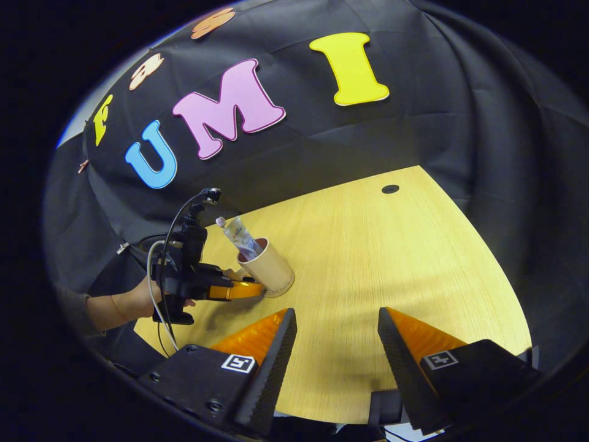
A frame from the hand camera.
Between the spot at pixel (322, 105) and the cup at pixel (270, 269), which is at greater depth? the spot at pixel (322, 105)
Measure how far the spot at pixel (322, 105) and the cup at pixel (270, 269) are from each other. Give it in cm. around 53.1 centimeters
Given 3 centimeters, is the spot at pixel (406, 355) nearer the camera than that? no
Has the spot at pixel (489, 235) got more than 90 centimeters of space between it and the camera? no
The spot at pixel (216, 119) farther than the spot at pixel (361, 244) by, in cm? around 18.5 centimeters
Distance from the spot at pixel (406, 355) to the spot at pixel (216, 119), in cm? around 77.6 centimeters
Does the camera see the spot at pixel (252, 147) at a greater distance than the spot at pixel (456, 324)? yes
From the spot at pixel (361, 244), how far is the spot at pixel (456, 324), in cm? around 26.2 centimeters
